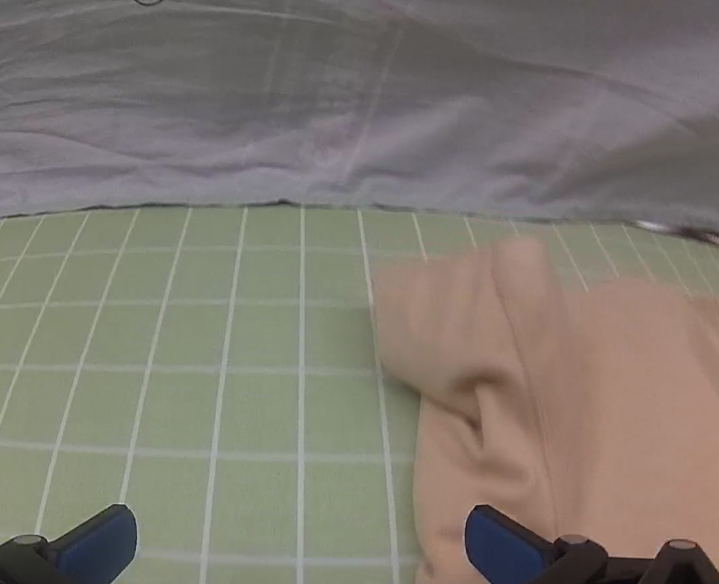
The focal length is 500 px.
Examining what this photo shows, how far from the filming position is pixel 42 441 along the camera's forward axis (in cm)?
19.5

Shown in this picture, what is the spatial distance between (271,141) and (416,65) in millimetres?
120

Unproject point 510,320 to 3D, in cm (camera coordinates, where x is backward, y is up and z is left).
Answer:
(-18.7, -0.9, -5.8)

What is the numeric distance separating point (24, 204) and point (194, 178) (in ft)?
0.458

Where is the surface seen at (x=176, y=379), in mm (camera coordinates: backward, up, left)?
(-231, -41, 90)

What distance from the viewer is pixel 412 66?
1.086 ft

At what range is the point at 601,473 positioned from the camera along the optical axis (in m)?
0.216

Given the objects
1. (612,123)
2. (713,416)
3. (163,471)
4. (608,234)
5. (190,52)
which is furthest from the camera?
(608,234)

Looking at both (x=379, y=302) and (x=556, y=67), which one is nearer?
(x=379, y=302)

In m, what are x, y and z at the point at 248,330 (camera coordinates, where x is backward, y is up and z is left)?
(-0.259, -0.020, 0.058)

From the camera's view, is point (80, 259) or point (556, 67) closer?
point (80, 259)

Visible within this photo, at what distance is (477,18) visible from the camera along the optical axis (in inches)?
12.01

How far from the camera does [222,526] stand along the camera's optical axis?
7.14 inches

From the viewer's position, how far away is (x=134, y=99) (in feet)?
1.074

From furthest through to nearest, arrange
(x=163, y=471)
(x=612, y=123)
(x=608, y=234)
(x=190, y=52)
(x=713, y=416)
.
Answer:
(x=608, y=234) > (x=612, y=123) > (x=190, y=52) > (x=713, y=416) > (x=163, y=471)

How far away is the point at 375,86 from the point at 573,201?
0.181m

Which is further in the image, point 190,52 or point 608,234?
point 608,234

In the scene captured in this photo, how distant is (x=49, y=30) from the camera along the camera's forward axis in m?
0.280

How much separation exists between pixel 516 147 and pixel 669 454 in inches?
9.50

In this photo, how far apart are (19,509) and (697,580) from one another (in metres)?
0.245

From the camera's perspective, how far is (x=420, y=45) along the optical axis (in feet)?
1.049

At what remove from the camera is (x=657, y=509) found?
205 mm

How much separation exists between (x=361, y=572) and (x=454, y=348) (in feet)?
0.319
